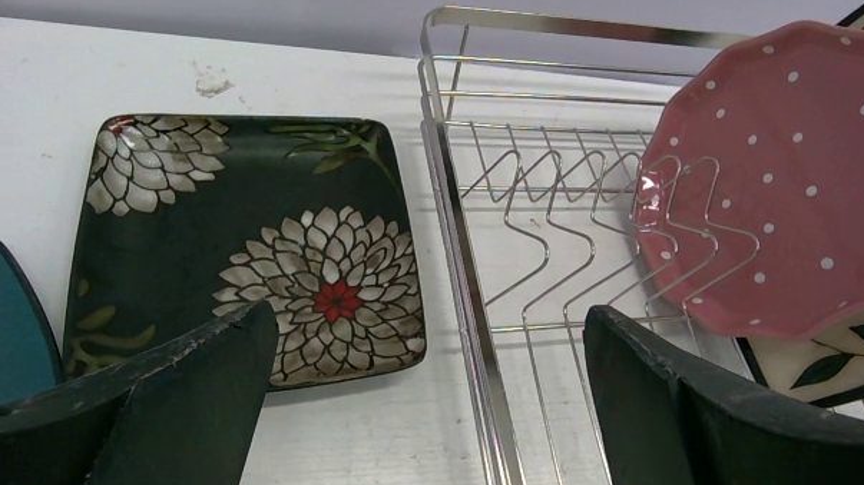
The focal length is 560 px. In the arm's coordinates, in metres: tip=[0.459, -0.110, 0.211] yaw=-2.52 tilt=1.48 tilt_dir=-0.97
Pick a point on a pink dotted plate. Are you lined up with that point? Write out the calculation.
Pink dotted plate: pixel (804, 110)
Going straight down, the gripper lands at: (351, 478)
Gap right in the picture: about 0.238 m
Gap up in the picture: about 0.192 m
Picture right, in the arm's axes = (cos(yaw), sin(yaw)) = (cos(-2.52), sin(-2.52)) = (-0.813, -0.582)
Picture up, in the arm's axes = (-sin(yaw), cos(yaw)) = (0.582, -0.813)
Move = gap right * picture right + gap up * picture up = 0.238 * (-0.813, -0.582) + 0.192 * (0.582, -0.813) = (-0.082, -0.295) m
Target = tip + move = (0.459, -0.110) + (-0.082, -0.295) = (0.377, -0.405) m
Length of the move = sqrt((-0.082)^2 + (-0.295)^2) = 0.306 m
Lined up (within 0.02 m)? 0.306 >= 0.02, so no
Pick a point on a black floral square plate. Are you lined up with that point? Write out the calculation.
Black floral square plate: pixel (215, 215)
Going straight down, the gripper lands at: (351, 478)
Gap right in the picture: about -0.104 m
Gap up in the picture: about 0.152 m
Picture right, in the arm's axes = (cos(yaw), sin(yaw)) = (cos(-2.52), sin(-2.52)) = (-0.813, -0.582)
Picture up, in the arm's axes = (-sin(yaw), cos(yaw)) = (0.582, -0.813)
Move = gap right * picture right + gap up * picture up = -0.104 * (-0.813, -0.582) + 0.152 * (0.582, -0.813) = (0.173, -0.063) m
Target = tip + move = (0.459, -0.110) + (0.173, -0.063) = (0.632, -0.173) m
Length of the move = sqrt(0.173^2 + (-0.063)^2) = 0.184 m
Lined up (within 0.02 m)? 0.184 >= 0.02, so no
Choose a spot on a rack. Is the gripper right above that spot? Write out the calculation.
Rack: pixel (533, 140)
Going straight down, the gripper lands at: (351, 478)
Gap right in the picture: about 0.124 m
Gap up in the picture: about 0.273 m
Picture right, in the arm's axes = (cos(yaw), sin(yaw)) = (cos(-2.52), sin(-2.52)) = (-0.813, -0.582)
Picture up, in the arm's axes = (-sin(yaw), cos(yaw)) = (0.582, -0.813)
Move = gap right * picture right + gap up * picture up = 0.124 * (-0.813, -0.582) + 0.273 * (0.582, -0.813) = (0.058, -0.294) m
Target = tip + move = (0.459, -0.110) + (0.058, -0.294) = (0.517, -0.404) m
Length of the move = sqrt(0.058^2 + (-0.294)^2) = 0.300 m
Lined up (within 0.02 m)? 0.300 >= 0.02, so no
